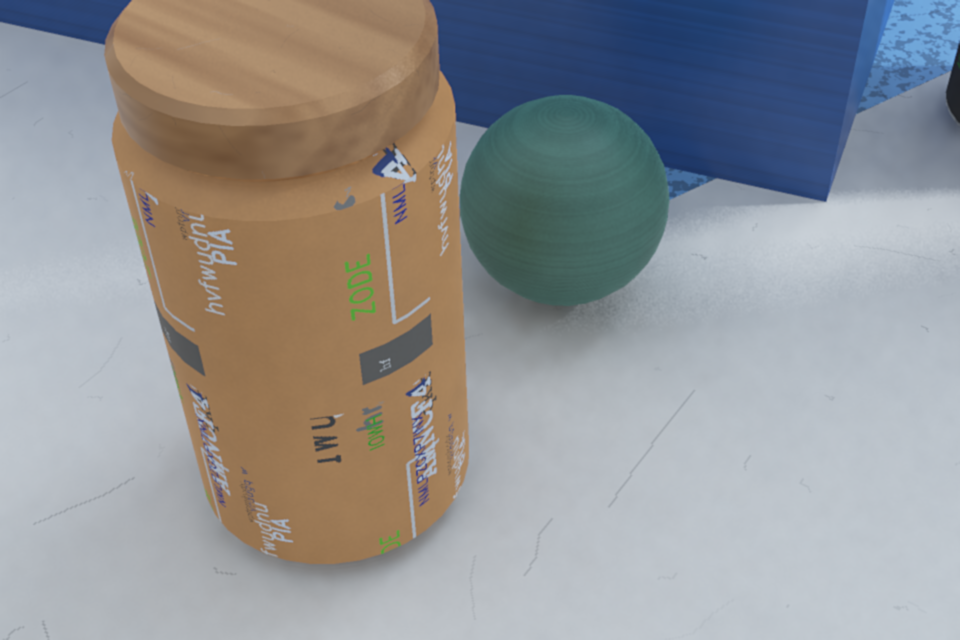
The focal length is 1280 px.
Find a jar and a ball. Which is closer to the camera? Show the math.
Jar: at (302, 259), depth ≈ 22.7 cm
Ball: at (564, 200), depth ≈ 31.9 cm
Compare the depths: 22.7 < 31.9
Closer to the camera: jar
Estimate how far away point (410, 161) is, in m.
0.229
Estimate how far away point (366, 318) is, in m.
0.242
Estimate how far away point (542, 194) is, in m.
0.320
